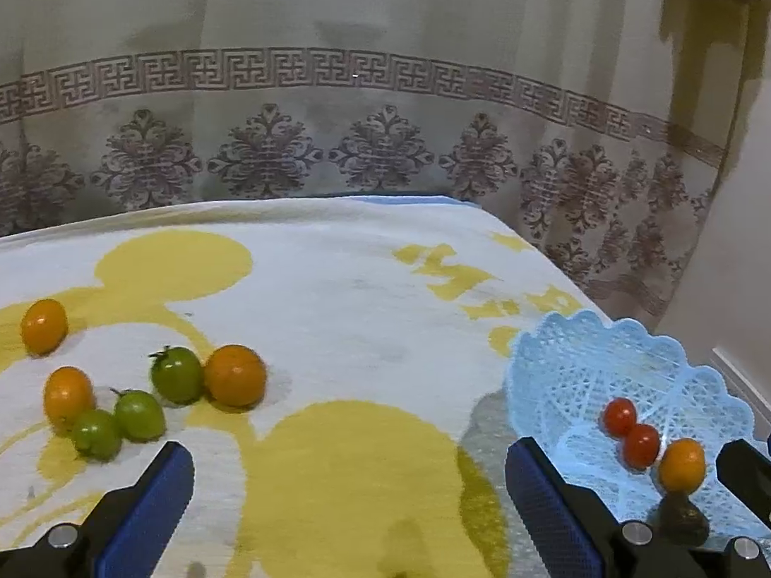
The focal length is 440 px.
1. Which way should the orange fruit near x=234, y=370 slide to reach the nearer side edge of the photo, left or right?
Left
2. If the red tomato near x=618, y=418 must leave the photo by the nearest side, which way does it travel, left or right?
Right
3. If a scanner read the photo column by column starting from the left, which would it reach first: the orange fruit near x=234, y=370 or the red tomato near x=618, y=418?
The orange fruit
